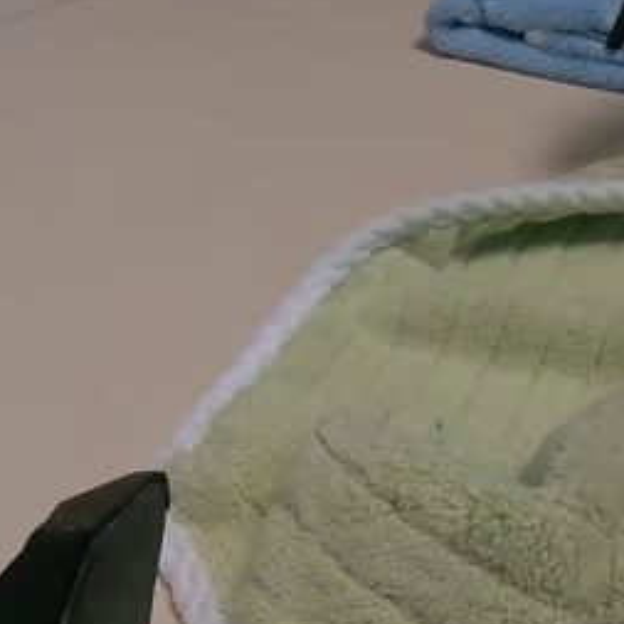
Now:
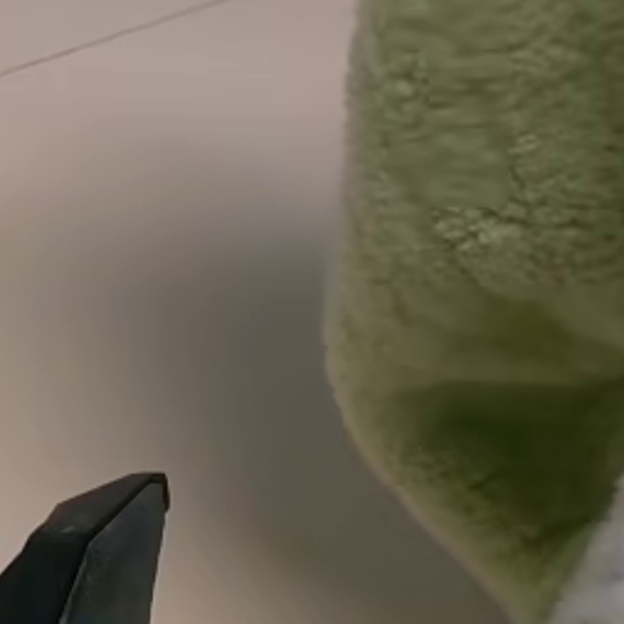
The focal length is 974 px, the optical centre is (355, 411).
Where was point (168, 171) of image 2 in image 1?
[251, 75]
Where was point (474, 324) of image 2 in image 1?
moved
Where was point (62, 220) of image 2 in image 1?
[159, 116]
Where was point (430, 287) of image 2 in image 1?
moved
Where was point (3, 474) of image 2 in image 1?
[123, 300]
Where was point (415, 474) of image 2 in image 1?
moved
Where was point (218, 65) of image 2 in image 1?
out of view
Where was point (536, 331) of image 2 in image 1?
moved
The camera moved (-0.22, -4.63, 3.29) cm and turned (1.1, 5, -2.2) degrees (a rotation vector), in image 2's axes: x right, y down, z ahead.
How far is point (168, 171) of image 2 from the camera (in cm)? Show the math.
Same point in image 1: (251, 75)
Lens distortion: small
With the camera's turn undone = (251, 75) rotated by (-1.1, -5, 2.2) degrees = (178, 86)
Shift in y = 86 - 171 = -85 px
Pixels from centre = 86 - 411 = -325 px
Depth = (focal length · move down - pixels from centre · move ahead) / shift = (974 · (-4.63) - (-325) · 3.29) / (-85) = (-4509.62 - (-1069.25)) / (-85) = -3440.37 / (-85) = 40.5 cm
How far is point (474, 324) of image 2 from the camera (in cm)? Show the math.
Same point in image 1: it moved, so can't triangulate
Depth by eye ≈ 14.5 cm
